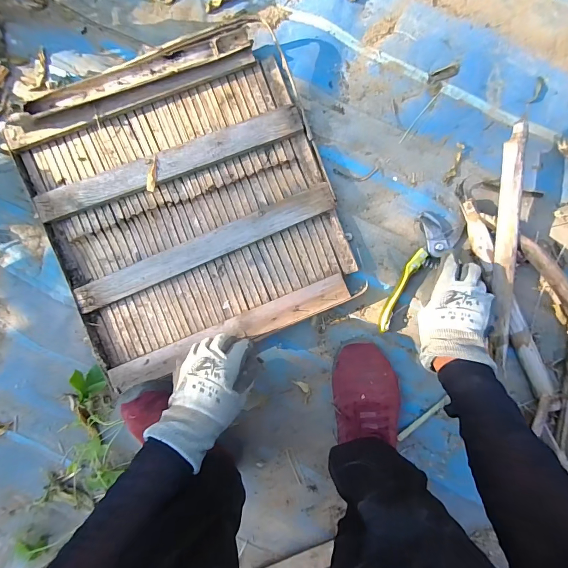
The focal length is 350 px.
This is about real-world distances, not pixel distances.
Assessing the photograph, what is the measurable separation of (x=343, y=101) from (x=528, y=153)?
0.270m

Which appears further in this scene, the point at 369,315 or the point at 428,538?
the point at 369,315

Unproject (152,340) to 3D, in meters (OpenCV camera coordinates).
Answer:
(-0.195, 0.083, 0.502)

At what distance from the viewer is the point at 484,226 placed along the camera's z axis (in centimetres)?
48.1

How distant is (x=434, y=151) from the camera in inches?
19.94

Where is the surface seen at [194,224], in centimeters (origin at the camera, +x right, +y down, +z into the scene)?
(-13.3, -8.6, 49.9)

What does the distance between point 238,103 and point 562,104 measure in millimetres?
448

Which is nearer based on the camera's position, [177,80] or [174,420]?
[174,420]

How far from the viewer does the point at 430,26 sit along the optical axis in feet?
1.621

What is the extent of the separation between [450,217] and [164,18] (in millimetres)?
506

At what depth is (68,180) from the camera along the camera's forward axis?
48.8 centimetres

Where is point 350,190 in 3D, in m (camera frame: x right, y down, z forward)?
(0.096, -0.137, 0.511)

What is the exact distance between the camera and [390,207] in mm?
514

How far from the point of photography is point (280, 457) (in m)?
0.559

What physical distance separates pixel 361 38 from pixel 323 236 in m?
0.286

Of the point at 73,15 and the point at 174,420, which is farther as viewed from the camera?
the point at 73,15

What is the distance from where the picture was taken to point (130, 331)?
19.72 inches

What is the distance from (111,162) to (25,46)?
0.236m

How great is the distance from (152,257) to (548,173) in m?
0.577

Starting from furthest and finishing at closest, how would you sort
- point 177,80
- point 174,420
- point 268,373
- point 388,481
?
point 268,373, point 177,80, point 174,420, point 388,481

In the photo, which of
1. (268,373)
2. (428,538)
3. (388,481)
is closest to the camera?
(428,538)

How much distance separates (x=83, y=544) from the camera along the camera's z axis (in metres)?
0.284

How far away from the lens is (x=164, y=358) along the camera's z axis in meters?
0.486
